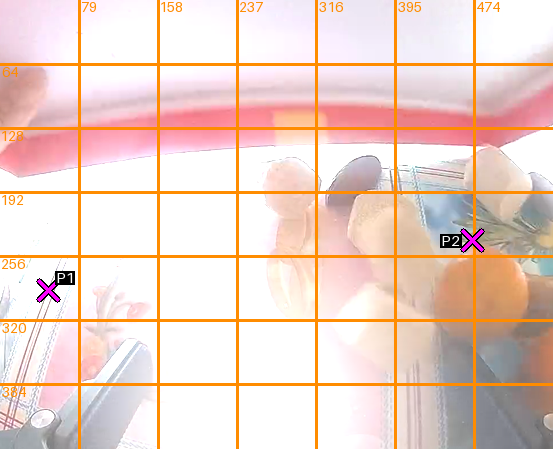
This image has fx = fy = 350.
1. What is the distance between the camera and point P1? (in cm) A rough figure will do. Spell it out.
thirteen centimetres
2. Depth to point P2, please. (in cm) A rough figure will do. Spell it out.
fourteen centimetres
